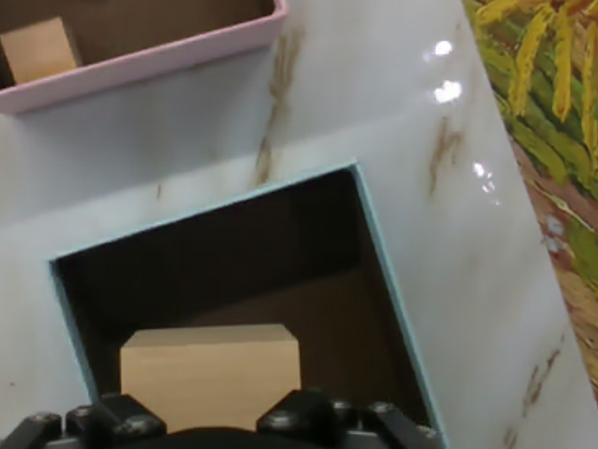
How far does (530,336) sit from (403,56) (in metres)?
0.163

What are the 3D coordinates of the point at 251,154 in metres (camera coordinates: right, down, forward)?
(-0.025, -0.037, 0.389)

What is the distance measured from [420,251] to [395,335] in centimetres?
5.7

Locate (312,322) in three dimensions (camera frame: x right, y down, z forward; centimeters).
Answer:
(0.7, 5.1, 39.6)

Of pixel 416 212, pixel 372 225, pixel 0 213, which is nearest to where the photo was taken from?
pixel 372 225

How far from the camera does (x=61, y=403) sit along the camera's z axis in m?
0.384

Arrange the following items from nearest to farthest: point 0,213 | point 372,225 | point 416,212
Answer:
point 372,225
point 0,213
point 416,212

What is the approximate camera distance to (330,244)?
0.394 m

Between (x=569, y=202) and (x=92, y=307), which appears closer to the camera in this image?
(x=92, y=307)

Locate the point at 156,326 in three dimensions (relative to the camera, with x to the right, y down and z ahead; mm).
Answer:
(-75, 54, 385)

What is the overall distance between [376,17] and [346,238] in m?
0.117

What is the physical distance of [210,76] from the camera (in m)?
0.384

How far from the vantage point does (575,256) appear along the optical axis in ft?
1.356

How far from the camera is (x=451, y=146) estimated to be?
0.401 metres

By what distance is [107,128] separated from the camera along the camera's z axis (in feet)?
1.242

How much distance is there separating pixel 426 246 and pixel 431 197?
0.026 meters

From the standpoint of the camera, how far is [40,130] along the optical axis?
1.228ft

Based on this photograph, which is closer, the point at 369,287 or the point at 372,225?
the point at 372,225

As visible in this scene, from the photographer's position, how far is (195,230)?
0.384 metres

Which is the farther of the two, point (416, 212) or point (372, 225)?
point (416, 212)

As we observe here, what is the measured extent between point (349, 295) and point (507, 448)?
4.64 inches

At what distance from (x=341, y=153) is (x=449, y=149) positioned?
57 millimetres

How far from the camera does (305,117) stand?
391 mm
